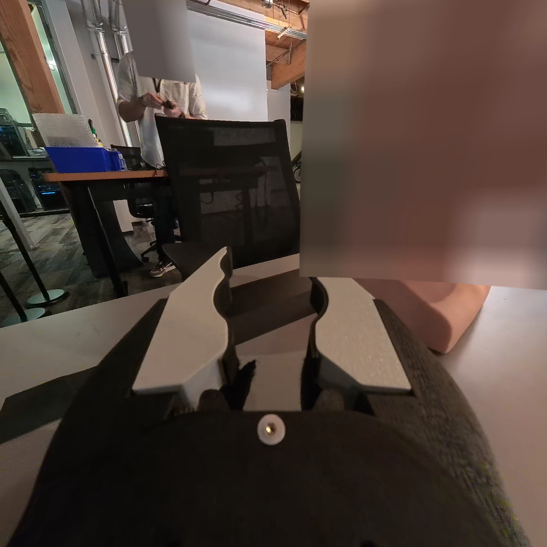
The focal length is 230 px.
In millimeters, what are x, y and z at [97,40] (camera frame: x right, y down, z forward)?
(-2158, -2852, 2807)

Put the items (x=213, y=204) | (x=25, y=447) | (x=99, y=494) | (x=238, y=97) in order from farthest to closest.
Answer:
(x=238, y=97) → (x=213, y=204) → (x=25, y=447) → (x=99, y=494)

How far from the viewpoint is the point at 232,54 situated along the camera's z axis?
3717 millimetres

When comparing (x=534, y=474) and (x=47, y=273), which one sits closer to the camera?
(x=534, y=474)

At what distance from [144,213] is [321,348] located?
2531mm

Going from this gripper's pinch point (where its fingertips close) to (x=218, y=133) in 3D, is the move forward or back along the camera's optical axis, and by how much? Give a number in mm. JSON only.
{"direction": "forward", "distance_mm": 568}

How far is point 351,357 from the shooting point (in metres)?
0.070

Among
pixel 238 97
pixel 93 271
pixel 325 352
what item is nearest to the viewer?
pixel 325 352

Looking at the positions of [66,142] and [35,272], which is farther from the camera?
[35,272]

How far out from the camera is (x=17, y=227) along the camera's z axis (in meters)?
2.747

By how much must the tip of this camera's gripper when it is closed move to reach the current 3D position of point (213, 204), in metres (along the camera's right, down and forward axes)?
(-0.192, -0.206, 0.582)

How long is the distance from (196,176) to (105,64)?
12.240 feet

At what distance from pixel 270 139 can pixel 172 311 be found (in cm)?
87.2

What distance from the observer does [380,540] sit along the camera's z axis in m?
0.037

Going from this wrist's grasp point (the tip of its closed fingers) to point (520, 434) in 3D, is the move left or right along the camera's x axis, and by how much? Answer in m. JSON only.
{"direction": "right", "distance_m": 0.164}

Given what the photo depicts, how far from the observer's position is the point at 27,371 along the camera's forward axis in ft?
0.705

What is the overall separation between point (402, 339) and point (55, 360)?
30.4 cm

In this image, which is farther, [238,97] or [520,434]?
[238,97]

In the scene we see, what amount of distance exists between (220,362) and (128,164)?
235.9 centimetres

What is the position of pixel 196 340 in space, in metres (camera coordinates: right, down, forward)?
(-0.025, 0.022, 0.075)

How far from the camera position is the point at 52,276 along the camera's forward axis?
208.5 centimetres

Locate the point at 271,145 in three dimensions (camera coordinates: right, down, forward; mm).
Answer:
(-7, -456, 816)

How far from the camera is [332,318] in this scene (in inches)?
3.31

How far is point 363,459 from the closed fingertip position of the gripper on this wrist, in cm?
12.0

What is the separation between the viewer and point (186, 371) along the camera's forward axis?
66 millimetres

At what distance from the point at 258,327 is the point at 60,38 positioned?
3.947 m

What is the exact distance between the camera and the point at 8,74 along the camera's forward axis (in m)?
3.500
